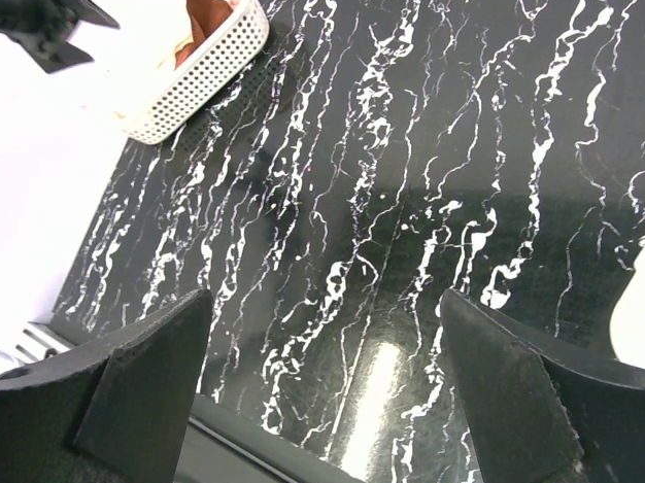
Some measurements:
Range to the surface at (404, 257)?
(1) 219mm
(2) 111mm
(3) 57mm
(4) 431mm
4
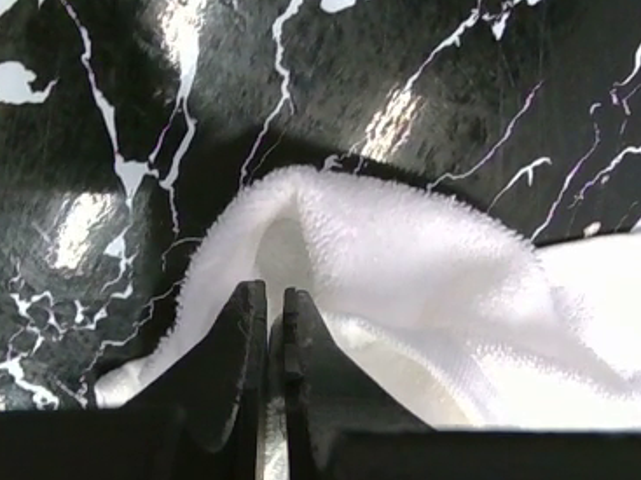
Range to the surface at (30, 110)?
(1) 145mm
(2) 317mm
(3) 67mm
1
